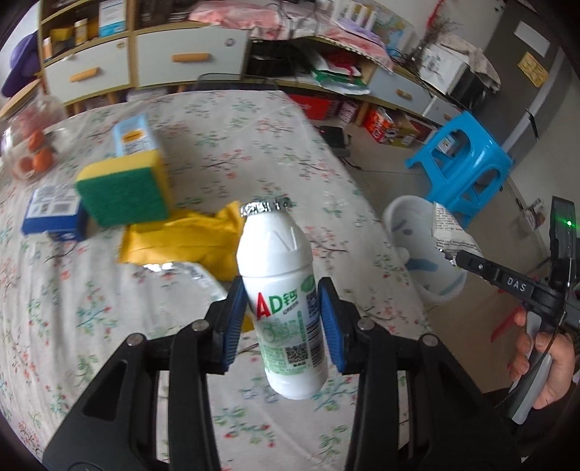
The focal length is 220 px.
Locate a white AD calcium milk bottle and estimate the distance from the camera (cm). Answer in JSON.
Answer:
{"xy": [281, 289], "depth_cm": 9.7}

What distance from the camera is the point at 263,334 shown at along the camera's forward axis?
0.330 feet

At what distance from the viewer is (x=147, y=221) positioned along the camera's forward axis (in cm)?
17.7

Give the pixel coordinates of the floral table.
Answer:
[55,325]

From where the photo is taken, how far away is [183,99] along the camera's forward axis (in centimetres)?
31.0

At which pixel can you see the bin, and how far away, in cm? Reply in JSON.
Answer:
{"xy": [409, 217], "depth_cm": 37.1}

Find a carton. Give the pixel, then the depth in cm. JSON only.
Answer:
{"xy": [134, 134], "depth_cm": 20.2}

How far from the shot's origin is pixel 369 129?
1043 millimetres

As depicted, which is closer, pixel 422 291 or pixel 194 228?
pixel 194 228

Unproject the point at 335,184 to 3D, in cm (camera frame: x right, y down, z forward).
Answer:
(6.9, -5.6, 27.8)

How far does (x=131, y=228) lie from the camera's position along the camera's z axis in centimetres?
17.3

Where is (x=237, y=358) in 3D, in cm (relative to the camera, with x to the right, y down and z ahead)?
(-3.5, 10.2, 15.1)

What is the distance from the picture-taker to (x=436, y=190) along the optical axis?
791 mm

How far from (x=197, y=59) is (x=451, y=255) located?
0.796m

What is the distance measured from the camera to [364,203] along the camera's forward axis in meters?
0.276

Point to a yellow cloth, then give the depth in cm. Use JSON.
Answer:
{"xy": [195, 239], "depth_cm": 17.9}

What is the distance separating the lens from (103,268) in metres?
0.155

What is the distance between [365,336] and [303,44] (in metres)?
1.068

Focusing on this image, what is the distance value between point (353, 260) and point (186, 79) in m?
0.751

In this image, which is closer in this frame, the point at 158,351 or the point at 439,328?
the point at 158,351

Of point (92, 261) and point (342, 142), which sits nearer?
point (92, 261)

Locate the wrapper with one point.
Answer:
(452, 228)

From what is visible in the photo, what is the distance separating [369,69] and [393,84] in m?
0.146
